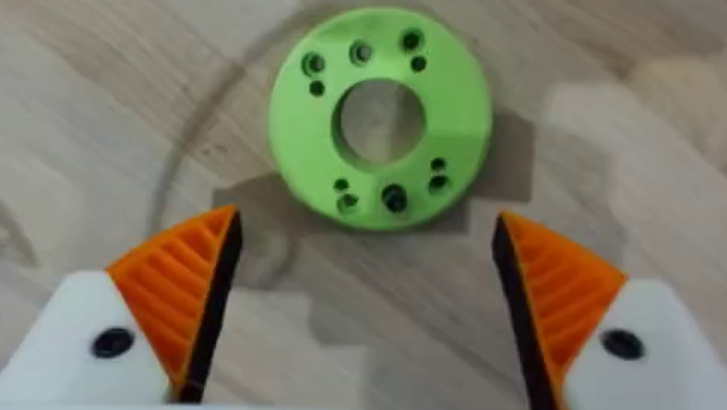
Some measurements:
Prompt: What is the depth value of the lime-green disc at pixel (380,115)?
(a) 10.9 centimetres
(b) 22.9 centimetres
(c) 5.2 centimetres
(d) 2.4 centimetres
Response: b

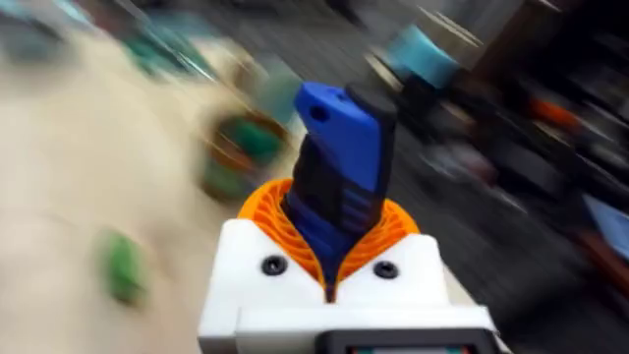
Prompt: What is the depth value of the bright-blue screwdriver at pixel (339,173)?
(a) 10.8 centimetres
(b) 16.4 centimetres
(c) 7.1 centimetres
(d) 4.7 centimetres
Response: b

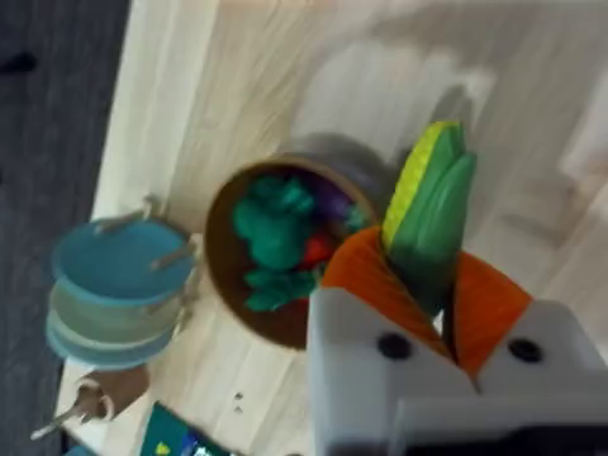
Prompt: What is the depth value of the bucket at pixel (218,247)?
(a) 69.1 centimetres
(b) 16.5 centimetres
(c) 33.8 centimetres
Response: c

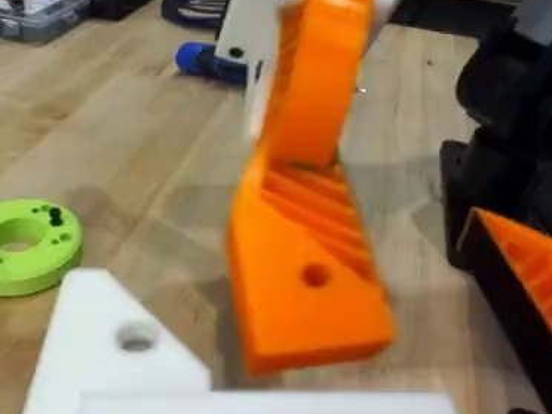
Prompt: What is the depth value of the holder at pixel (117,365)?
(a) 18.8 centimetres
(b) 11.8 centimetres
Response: b

